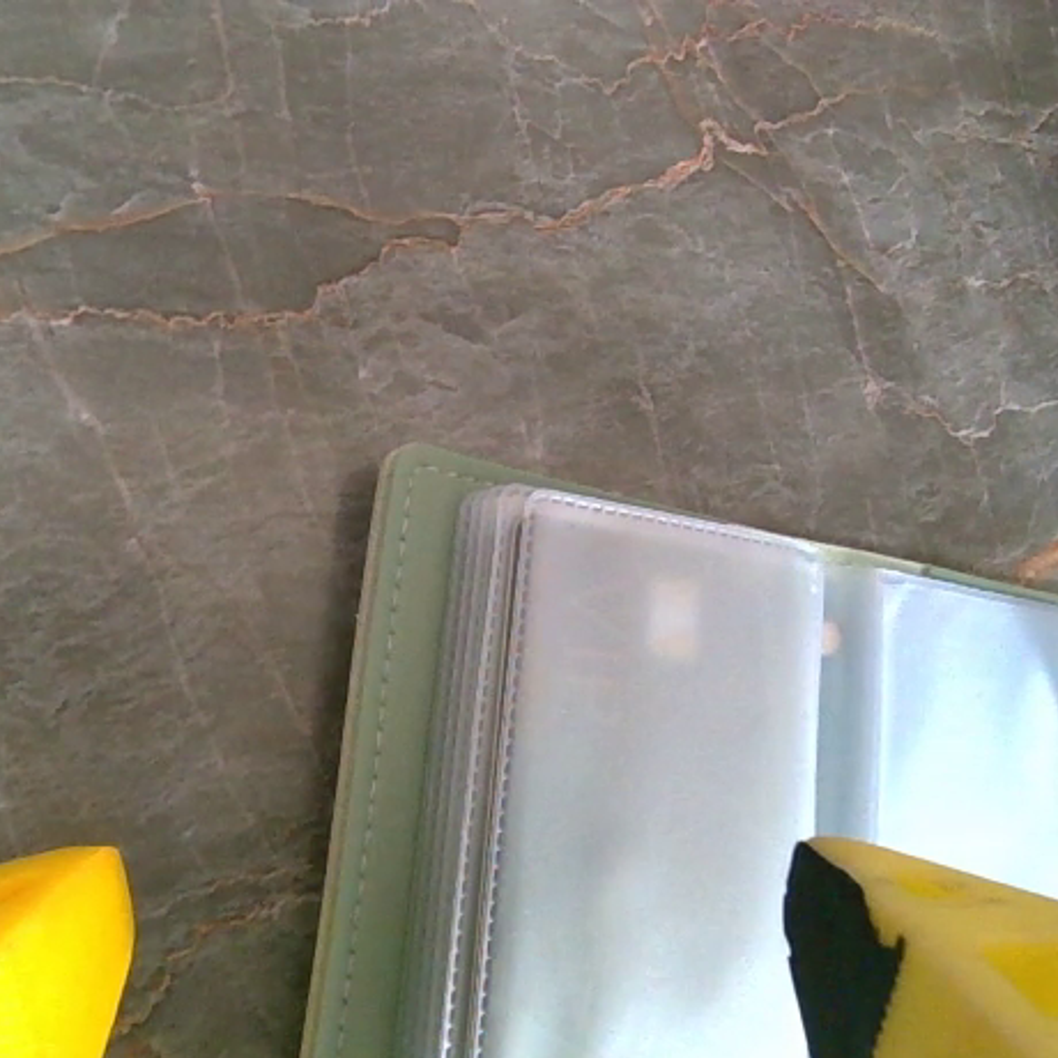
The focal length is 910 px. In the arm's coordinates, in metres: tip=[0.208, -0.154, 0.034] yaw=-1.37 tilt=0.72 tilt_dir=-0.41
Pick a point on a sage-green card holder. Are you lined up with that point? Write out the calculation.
Sage-green card holder: pixel (371, 1010)
Where the gripper would land if lowered vertically: (378, 853)
Gap right in the image ~ -0.001 m
Gap up in the image ~ -0.019 m
Image right, in the arm's axes = (cos(yaw), sin(yaw)) = (cos(-1.37), sin(-1.37)) = (0.199, -0.980)
Image up, in the arm's axes = (-sin(yaw), cos(yaw)) = (0.980, 0.199)
Move = gap right * image right + gap up * image up = -0.001 * (0.199, -0.980) + (-0.019) * (0.980, 0.199) = (-0.019, -0.003) m
Target = tip + move = (0.208, -0.154) + (-0.019, -0.003) = (0.189, -0.157) m
Length of the move = sqrt((-0.019)**2 + (-0.003)**2) = 0.019 m
Lined up (within 0.02 m)? 0.019 < 0.02, so yes
